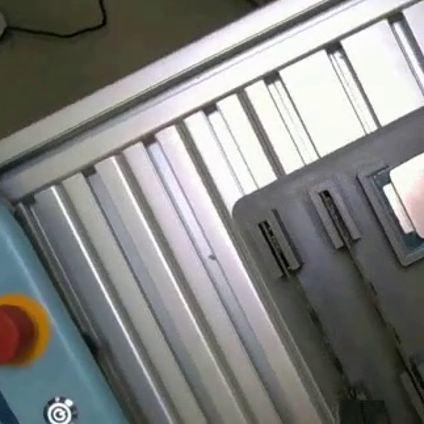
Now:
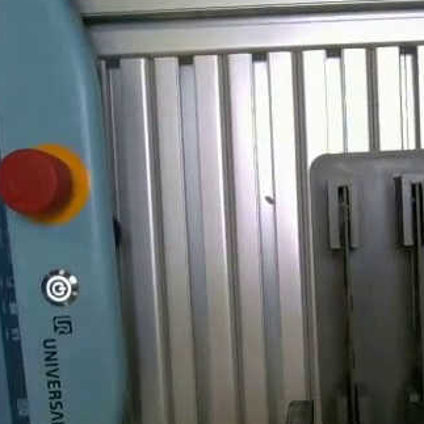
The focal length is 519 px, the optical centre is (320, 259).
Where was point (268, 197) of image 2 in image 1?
[210, 256]
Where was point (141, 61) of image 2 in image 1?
[51, 188]
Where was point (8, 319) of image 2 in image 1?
out of view
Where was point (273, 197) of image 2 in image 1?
[214, 255]
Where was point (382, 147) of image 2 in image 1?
[287, 171]
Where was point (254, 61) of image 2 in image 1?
[146, 146]
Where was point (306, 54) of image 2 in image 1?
[188, 121]
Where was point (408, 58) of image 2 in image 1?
[277, 84]
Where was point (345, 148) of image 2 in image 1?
[257, 185]
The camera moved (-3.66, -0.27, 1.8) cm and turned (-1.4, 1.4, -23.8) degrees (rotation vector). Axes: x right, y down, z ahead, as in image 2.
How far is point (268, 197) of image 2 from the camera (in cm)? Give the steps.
Match in image 1: (210, 256)
Lens distortion: small
With the camera's turn undone = (210, 256) rotated by (1.4, -1.4, 23.8) degrees = (210, 197)
Disparity in x = 210 - 268 = -58 px
Pixels from centre = 210 - 320 = -110 px
Depth = (focal length * move right - pixels from centre * move ahead) / disparity = (519 * (-3.66) - (-110) * 1.8) / (-58) = (-1899.54 - (-198)) / (-58) = -1701.54 / (-58) = 29.3 cm
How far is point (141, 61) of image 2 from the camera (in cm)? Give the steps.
Match in image 1: (51, 188)
Lens distortion: small
With the camera's turn undone = (51, 188) rotated by (1.4, -1.4, 23.8) degrees = (89, 67)
Disparity in x = 89 - 141 = -52 px
Pixels from centre = 89 - 320 = -231 px
Depth = (focal length * move right - pixels from centre * move ahead) / disparity = (519 * (-3.66) - (-231) * 1.8) / (-52) = (-1899.54 - (-415.8)) / (-52) = -1483.74 / (-52) = 28.5 cm
